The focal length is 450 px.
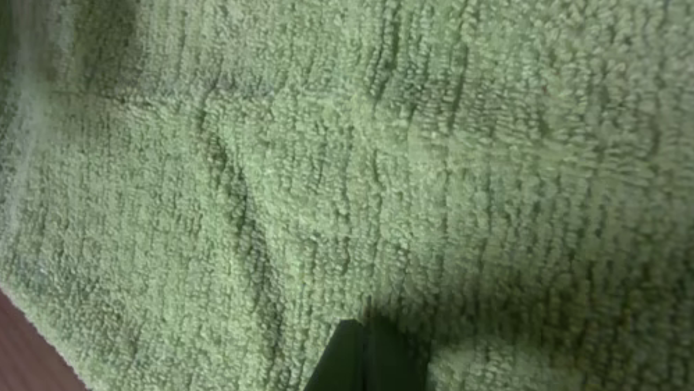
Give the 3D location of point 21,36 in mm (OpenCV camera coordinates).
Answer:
(-115, -56, 161)

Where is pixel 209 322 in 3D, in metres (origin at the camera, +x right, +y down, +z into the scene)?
(-0.033, 0.031, 0.111)

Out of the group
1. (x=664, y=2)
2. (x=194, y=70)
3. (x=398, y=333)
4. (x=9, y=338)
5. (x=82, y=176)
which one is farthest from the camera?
(x=9, y=338)

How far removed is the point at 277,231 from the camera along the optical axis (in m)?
0.102

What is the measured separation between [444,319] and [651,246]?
0.120 ft

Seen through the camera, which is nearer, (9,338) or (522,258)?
(522,258)

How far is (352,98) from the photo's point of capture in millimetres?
93

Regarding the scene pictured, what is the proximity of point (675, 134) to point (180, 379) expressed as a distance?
118 millimetres

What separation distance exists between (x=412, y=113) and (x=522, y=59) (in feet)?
0.071

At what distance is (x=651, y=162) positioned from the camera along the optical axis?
6.8cm

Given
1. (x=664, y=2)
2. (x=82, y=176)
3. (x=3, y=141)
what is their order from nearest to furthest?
(x=664, y=2), (x=82, y=176), (x=3, y=141)

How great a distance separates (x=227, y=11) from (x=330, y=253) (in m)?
0.066

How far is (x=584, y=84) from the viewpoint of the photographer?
0.074m

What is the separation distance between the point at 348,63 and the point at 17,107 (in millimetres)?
133

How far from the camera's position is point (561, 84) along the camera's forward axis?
0.075 m

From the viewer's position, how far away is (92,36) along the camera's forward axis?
13.6cm

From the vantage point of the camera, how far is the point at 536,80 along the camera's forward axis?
0.253 ft

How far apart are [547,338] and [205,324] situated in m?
0.078

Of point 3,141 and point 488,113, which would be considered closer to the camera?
point 488,113

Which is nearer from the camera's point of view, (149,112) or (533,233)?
(533,233)

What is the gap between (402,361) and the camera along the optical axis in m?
0.074

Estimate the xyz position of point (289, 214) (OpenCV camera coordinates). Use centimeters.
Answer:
(-1.2, 0.4, 10.0)

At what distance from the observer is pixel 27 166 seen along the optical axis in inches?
6.11
